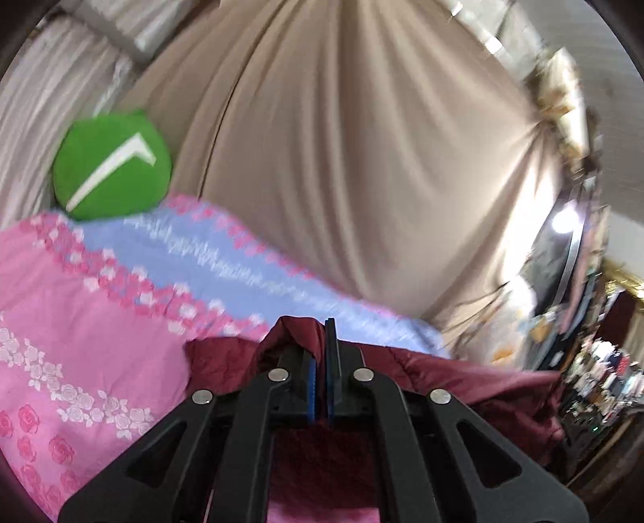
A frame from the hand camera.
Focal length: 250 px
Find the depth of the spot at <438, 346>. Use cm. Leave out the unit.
85.2
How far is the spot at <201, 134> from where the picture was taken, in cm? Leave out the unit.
55.7
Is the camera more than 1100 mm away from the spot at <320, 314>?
Nope.
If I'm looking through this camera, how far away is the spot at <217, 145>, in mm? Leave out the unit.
579
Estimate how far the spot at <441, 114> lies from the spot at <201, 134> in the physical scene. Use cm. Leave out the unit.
70.0
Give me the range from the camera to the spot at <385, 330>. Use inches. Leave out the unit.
33.9
